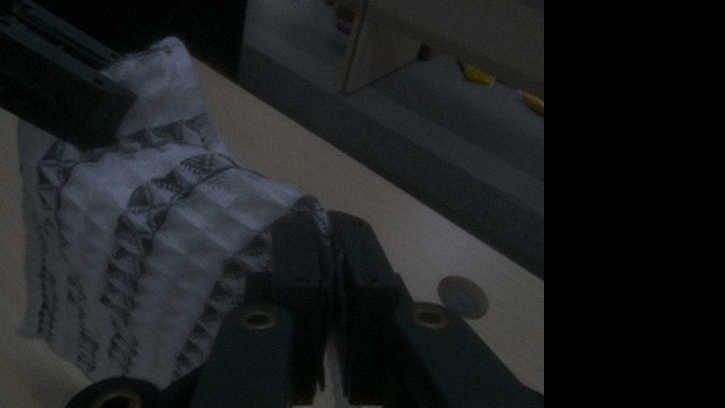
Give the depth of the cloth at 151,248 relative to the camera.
About 0.117 m.
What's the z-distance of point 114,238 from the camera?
Roughly 0.124 m.
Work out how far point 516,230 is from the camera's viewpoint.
Maybe 1.403 m.
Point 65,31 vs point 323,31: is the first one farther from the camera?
Nope
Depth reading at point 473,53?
1.454 m from the camera.
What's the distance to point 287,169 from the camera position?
0.520 m.
